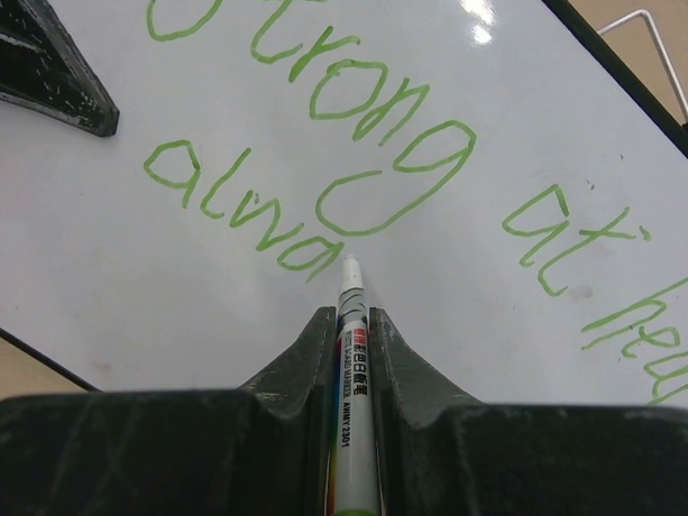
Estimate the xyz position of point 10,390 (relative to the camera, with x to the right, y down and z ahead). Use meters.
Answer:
(-0.214, 0.086, 0.286)

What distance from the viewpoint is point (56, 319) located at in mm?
237

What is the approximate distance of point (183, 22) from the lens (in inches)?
6.77

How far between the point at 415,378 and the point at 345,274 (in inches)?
3.55

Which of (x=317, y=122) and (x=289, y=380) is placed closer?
(x=289, y=380)

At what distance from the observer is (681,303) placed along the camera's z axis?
0.19 metres

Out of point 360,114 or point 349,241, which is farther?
point 349,241

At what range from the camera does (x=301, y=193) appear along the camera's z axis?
0.19 m

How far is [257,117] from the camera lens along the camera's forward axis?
183mm

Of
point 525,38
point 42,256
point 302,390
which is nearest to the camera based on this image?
point 302,390

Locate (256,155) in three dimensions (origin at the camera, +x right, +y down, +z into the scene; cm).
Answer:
(-3.7, -4.3, 18.9)

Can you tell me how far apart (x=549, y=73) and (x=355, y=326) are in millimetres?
118

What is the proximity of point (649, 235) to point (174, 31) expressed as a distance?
209 mm

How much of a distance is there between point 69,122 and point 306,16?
109 millimetres

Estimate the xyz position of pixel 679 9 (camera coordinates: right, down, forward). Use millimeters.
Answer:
(343, -254, 441)

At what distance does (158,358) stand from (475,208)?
0.18 m

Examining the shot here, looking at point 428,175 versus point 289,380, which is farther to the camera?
point 428,175

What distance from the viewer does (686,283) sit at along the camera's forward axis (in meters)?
0.18

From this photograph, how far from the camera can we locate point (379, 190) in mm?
188

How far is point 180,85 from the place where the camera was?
0.597ft

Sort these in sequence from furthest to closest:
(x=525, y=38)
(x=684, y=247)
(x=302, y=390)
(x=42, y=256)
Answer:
(x=42, y=256)
(x=684, y=247)
(x=525, y=38)
(x=302, y=390)

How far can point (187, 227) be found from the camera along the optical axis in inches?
8.10

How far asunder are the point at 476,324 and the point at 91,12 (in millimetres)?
207
